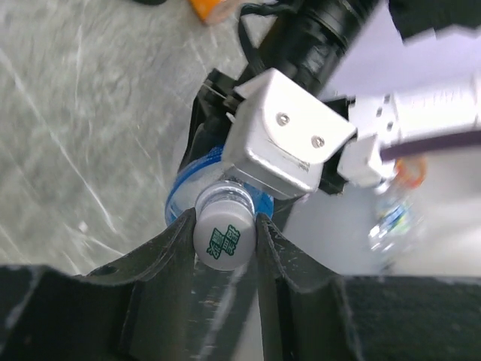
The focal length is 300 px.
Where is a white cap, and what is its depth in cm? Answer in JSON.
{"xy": [224, 232], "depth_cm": 12.8}
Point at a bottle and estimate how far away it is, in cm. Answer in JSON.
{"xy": [228, 204], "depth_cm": 13.2}
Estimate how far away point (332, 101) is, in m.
0.387
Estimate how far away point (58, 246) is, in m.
0.272
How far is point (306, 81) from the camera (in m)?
0.189
